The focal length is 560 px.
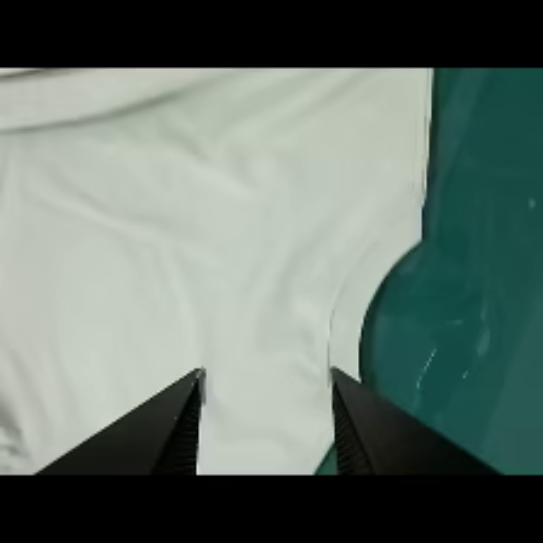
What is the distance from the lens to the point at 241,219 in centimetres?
43.6

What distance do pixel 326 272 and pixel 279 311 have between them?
0.155 ft

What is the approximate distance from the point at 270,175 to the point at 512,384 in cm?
22.9

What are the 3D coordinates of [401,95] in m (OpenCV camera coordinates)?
(0.116, -0.144, 0.390)

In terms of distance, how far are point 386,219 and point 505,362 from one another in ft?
0.422

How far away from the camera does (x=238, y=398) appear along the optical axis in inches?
17.94

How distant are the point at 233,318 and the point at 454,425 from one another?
18.2 centimetres

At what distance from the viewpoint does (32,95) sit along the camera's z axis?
47.8cm

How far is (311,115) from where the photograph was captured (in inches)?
16.16

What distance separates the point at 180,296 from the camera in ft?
1.507

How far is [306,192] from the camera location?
0.418m

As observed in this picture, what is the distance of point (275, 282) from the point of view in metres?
0.433

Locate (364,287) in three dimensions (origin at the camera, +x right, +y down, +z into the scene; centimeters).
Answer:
(9.6, -1.1, 41.2)

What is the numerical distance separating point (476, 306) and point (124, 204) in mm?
285

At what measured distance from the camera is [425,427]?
0.128 metres

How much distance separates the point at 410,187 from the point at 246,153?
12.6 cm

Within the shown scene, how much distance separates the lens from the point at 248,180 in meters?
0.430

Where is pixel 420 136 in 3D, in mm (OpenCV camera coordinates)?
(129, -115, 387)
